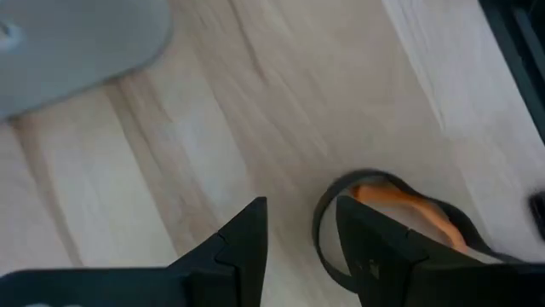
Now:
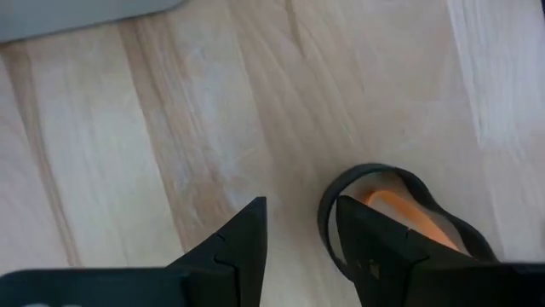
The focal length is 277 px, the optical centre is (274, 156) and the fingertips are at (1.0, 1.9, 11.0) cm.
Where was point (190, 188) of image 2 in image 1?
[185, 218]
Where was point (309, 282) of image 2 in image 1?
[307, 290]
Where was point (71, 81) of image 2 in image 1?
[71, 138]
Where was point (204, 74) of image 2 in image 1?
[183, 114]
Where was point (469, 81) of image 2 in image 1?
[423, 79]
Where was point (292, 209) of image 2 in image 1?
[280, 224]
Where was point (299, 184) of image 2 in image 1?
[283, 200]
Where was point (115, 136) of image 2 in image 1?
[114, 181]
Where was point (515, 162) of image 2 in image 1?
[483, 147]
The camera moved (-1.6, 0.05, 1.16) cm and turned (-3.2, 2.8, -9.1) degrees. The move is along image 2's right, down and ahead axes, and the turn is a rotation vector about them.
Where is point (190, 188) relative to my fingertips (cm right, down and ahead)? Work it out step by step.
In image 1: (185, 218)
Lens distortion: small
With the camera's turn undone = (185, 218) rotated by (3.2, -2.8, 9.1) degrees = (163, 187)
Parallax in x = 163 − 190 = -27 px
Pixels from centre = 163 − 274 = -111 px
Depth = (focal length × move right − pixels from centre × move ahead) / parallax = (277 × (-1.6) − (-111) × 1.16) / (-27) = (-443.2 − (-128.76)) / (-27) = -314.44 / (-27) = 11.6 cm
Right of the camera = (x − centre x) × depth / focal length = (190 − 274) × 11.6 / 277 = -3.5 cm
Down from the camera = (y − centre y) × depth / focal length = (188 − 156) × 11.6 / 277 = 1.3 cm
From the fingertips = (right, down, depth) − fingertips = (-3.5, 1.3, 11.6) − (1.0, 1.9, 11.0) = (-4.5, -0.6, 0.6) cm
If I closed now, would that point be between the fingertips? maybe
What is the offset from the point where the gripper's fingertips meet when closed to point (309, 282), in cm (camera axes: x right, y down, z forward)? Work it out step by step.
In image 1: (307, 290)
Lens distortion: small
With the camera's turn undone = (307, 290) rotated by (3.2, -2.8, 9.1) degrees = (273, 273)
Parallax in x = 273 − 309 = -36 px
Pixels from centre = 273 − 274 = -1 px
Depth = (focal length × move right − pixels from centre × move ahead) / parallax = (277 × (-1.6) − (-1) × 1.16) / (-36) = (-443.2 − (-1.16)) / (-36) = -442.04 / (-36) = 12.3 cm
Right of the camera = (x − centre x) × depth / focal length = (309 − 274) × 12.3 / 277 = 1.6 cm
Down from the camera = (y − centre y) × depth / focal length = (282 − 156) × 12.3 / 277 = 5.6 cm
From the fingertips = (right, down, depth) − fingertips = (1.6, 5.6, 12.3) − (1.0, 1.9, 11.0) = (0.6, 3.7, 1.3) cm
If I closed now, would that point be between the fingertips? no
